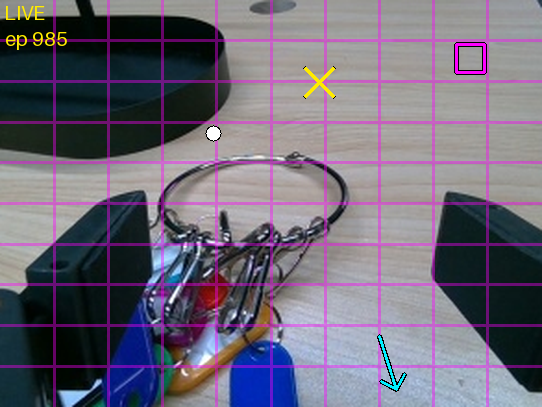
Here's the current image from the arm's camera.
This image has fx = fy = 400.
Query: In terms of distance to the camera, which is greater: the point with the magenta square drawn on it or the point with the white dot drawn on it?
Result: point with the magenta square drawn on it
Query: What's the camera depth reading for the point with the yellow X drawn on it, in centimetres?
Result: 28.9
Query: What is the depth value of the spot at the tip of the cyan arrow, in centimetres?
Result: 13.0
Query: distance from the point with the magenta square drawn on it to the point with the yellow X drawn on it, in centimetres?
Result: 11.5
